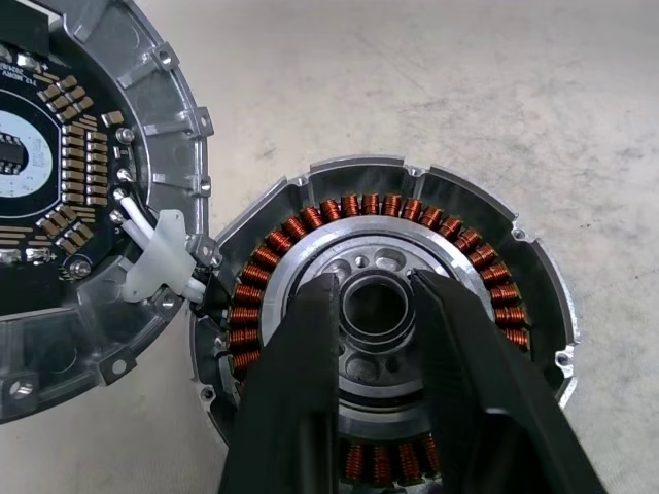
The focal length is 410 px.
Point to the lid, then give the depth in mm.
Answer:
(87,196), 85 mm

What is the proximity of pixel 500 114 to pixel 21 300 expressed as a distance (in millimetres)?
164

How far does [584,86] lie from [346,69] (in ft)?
0.321

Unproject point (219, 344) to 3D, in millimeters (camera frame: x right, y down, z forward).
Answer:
(-29, 25, 105)

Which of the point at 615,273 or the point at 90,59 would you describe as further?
the point at 615,273

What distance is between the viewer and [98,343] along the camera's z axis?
0.087 meters

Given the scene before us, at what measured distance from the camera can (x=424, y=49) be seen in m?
0.177

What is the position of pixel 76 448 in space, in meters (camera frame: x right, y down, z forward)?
(-0.072, 0.057, 0.113)

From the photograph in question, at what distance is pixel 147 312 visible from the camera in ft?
0.311

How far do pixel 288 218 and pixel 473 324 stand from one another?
0.208 ft

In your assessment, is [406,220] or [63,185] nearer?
[63,185]

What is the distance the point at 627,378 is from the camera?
0.109 metres

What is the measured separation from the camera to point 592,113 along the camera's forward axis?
0.511ft

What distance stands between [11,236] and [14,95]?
2.7 cm

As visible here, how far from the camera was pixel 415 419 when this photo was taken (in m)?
0.090

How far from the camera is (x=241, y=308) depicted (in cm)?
10.7

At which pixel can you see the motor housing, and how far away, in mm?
(384, 328), 103 mm

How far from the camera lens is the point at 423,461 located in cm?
8.5

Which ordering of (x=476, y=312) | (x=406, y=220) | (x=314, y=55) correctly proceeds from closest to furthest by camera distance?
1. (x=476, y=312)
2. (x=406, y=220)
3. (x=314, y=55)
